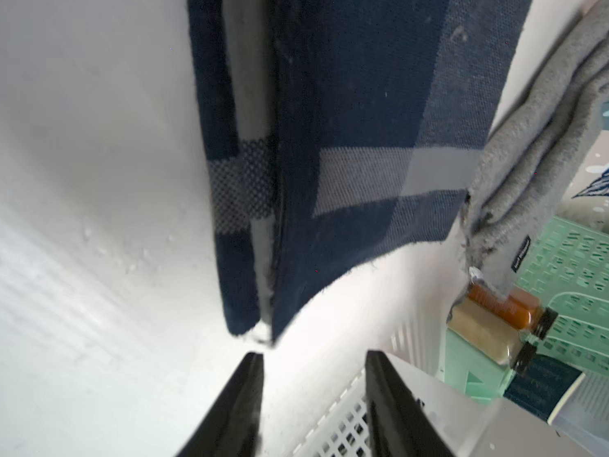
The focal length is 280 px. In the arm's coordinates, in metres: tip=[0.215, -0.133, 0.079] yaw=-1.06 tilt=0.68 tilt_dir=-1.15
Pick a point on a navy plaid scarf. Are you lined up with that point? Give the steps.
Navy plaid scarf: at (353, 93)
Where the gripper would land if it went straight down: (233, 257)
Offset right in the picture ≈ 0.053 m
Offset up in the picture ≈ 0.072 m
Picture right, in the arm's axes = (cos(yaw), sin(yaw)) = (cos(-1.06), sin(-1.06)) = (0.489, -0.872)
Picture up, in the arm's axes = (-sin(yaw), cos(yaw)) = (0.872, 0.489)
Move = offset right × picture right + offset up × picture up = 0.053 × (0.489, -0.872) + 0.072 × (0.872, 0.489) = (0.089, -0.011) m
New position = tip + move = (0.215, -0.133) + (0.089, -0.011) = (0.304, -0.144) m
Length of the move = √(0.089² + (-0.011)²) = 0.090 m
Lined up (within 0.02 m)? 0.090 ≥ 0.02, so no
